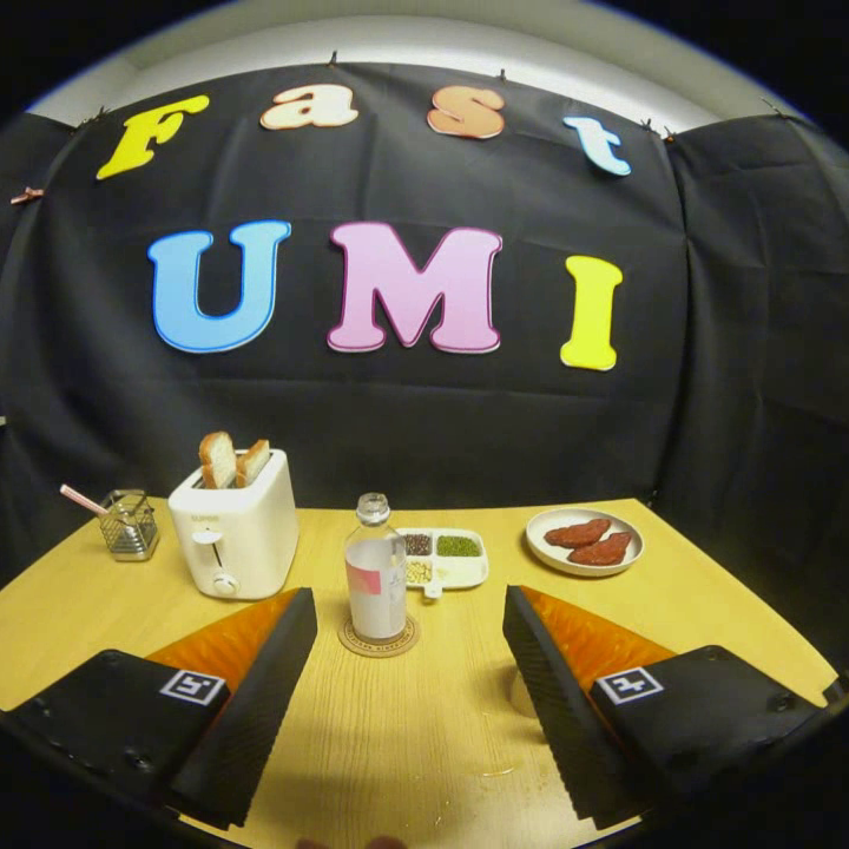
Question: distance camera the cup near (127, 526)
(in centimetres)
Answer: Looks like 44.4 centimetres.

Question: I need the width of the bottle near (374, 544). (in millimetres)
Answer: Around 54 millimetres across.

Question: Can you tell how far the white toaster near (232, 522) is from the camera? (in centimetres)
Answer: 37.4 centimetres from the camera.

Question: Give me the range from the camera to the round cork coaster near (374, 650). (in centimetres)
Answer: Depth: 34.9 centimetres.

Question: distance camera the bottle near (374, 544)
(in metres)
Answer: Approximately 0.327 metres.

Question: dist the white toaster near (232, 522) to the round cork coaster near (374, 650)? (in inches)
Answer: Approximately 8.5 inches.

